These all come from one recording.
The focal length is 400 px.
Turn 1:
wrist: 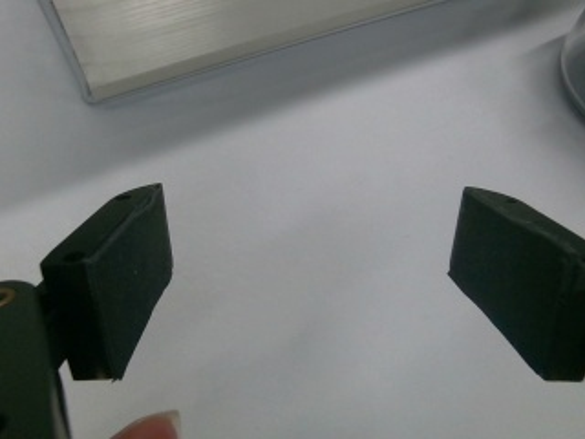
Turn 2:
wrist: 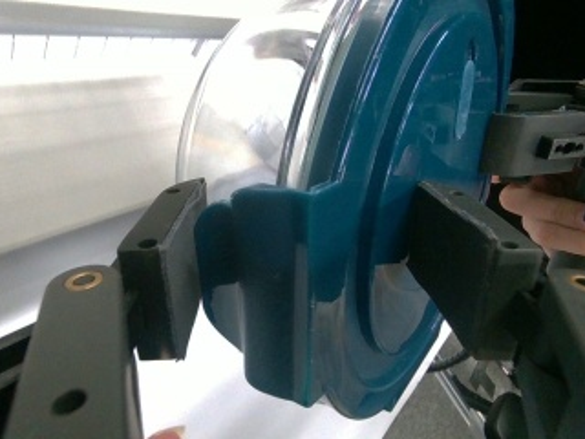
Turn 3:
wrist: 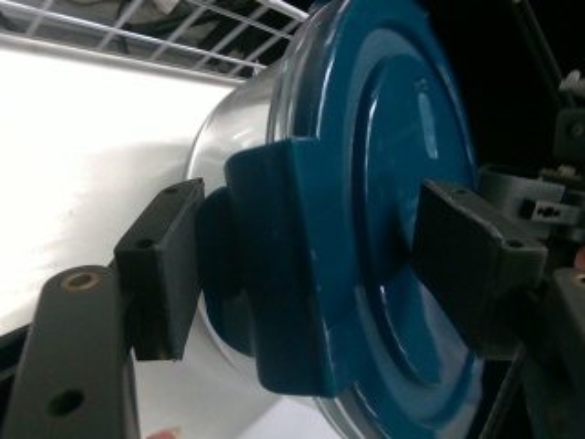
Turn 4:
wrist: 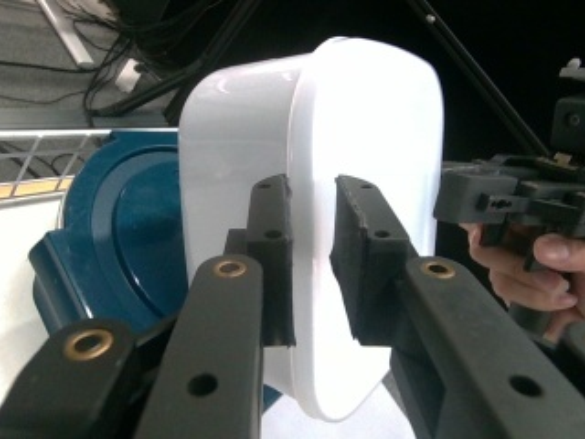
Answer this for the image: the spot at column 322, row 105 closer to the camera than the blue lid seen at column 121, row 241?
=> yes
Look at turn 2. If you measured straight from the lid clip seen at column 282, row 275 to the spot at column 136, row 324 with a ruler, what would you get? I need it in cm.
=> 3.2 centimeters
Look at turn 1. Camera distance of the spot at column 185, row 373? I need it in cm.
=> 16.3 centimeters
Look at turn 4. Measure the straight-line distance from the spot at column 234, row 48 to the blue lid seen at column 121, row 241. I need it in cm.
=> 150.1 centimeters
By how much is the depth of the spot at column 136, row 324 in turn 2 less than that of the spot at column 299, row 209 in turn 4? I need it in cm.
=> 4.8 centimeters
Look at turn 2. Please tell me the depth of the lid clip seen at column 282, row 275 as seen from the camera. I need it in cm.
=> 8.9 centimeters
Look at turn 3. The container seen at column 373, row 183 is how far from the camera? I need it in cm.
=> 9.6 centimeters
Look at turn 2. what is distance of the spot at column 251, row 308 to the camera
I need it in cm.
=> 9.5 centimeters
